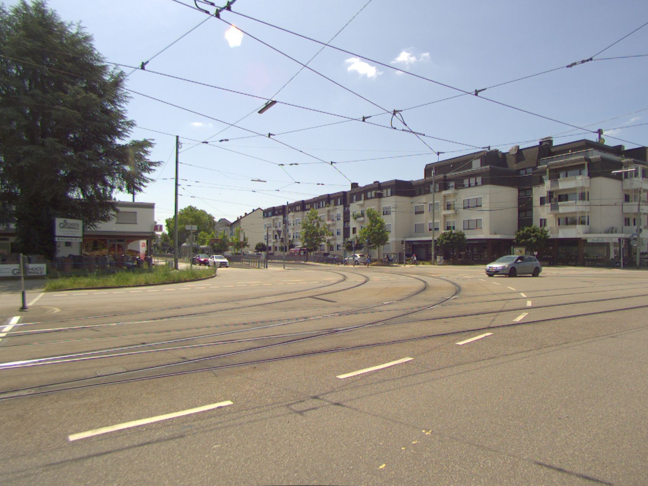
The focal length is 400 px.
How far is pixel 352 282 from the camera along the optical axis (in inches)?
774

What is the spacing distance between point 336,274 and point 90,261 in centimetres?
1616

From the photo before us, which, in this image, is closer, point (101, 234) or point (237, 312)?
point (237, 312)

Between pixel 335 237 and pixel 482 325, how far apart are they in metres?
67.4

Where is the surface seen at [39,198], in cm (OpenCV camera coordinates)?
(-2040, -306, 2777)

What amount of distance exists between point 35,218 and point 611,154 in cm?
6228

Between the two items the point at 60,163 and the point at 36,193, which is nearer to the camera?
the point at 60,163

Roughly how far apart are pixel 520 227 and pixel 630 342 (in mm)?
46443

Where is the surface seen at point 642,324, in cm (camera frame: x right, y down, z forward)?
(662, 163, 857)

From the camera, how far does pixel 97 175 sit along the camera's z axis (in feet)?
99.5

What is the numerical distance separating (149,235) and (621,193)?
58.6m

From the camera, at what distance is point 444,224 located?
58829 mm

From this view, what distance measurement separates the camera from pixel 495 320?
9.04 meters

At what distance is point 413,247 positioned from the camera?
63771mm

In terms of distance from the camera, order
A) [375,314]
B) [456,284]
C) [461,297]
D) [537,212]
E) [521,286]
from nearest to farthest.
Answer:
[375,314] → [461,297] → [521,286] → [456,284] → [537,212]

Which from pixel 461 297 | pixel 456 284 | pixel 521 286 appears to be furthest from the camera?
pixel 456 284

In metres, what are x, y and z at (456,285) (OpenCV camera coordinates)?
(5.95, 1.83, 18.20)

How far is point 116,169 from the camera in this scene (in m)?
29.0

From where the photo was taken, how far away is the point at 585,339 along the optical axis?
7.09 m

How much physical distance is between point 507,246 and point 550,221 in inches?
236

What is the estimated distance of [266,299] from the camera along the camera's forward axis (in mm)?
12439

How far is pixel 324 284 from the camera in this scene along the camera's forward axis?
18.1 meters

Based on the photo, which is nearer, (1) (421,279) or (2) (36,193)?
(1) (421,279)
